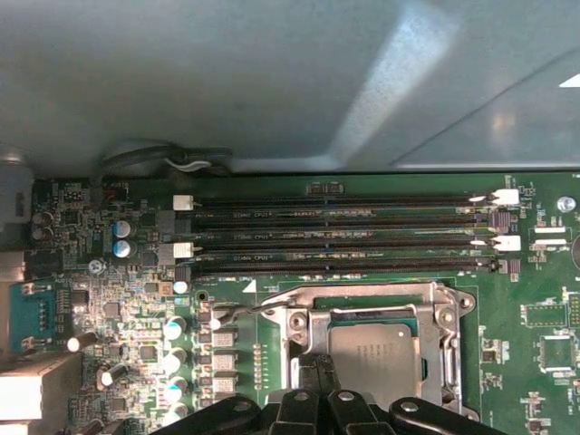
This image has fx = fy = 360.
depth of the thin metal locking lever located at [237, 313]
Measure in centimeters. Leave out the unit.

16.9

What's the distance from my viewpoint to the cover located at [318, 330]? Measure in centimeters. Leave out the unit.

16.2

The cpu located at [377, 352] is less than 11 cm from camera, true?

No

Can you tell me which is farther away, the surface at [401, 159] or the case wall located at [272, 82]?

surface at [401, 159]

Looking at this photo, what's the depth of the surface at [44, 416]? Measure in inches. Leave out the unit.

5.7

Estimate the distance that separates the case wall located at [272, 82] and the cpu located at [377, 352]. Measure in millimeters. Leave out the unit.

129

